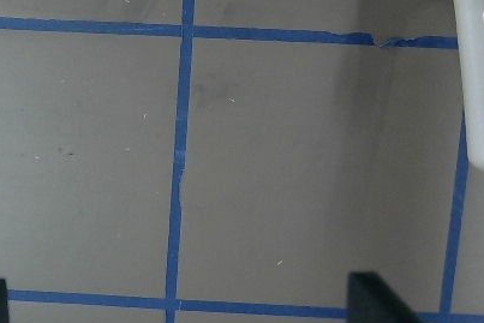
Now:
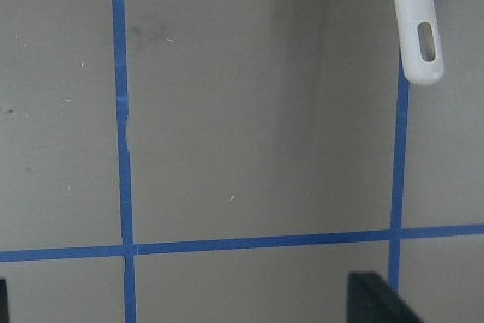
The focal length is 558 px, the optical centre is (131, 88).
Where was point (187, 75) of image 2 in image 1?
[246, 135]
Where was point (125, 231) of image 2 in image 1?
[169, 284]
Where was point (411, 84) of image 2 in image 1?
[473, 168]
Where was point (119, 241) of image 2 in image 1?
[162, 295]
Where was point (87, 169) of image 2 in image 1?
[138, 219]
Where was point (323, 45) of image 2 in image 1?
[384, 119]
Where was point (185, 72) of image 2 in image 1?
[244, 133]
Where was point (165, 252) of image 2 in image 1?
[206, 311]
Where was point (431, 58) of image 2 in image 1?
out of view
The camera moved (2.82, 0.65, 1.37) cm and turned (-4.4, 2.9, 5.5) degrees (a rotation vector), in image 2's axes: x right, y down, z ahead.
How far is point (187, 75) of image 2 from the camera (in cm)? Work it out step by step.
Match in image 1: (246, 135)
Lens distortion: small
Corrected for the turn = (246, 135) rotated by (4.4, -2.9, -5.5) degrees = (218, 82)
Parallax in x = 218 - 187 = 31 px
Pixels from centre = 218 - 131 = 87 px
Depth = (focal length · move right - pixels from centre · move ahead) / parallax = (558 · 2.82 - 87 · 1.37) / 31 = (1573.56 - 119.19) / 31 = 1454.37 / 31 = 46.9 cm
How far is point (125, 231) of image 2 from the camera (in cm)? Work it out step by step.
Match in image 1: (169, 284)
Lens distortion: small
Corrected for the turn = (169, 284) rotated by (4.4, -2.9, -5.5) degrees = (156, 234)
Parallax in x = 156 - 125 = 31 px
Pixels from centre = 156 - 131 = 25 px
Depth = (focal length · move right - pixels from centre · move ahead) / parallax = (558 · 2.82 - 25 · 1.37) / 31 = (1573.56 - 34.25) / 31 = 1539.31 / 31 = 49.7 cm
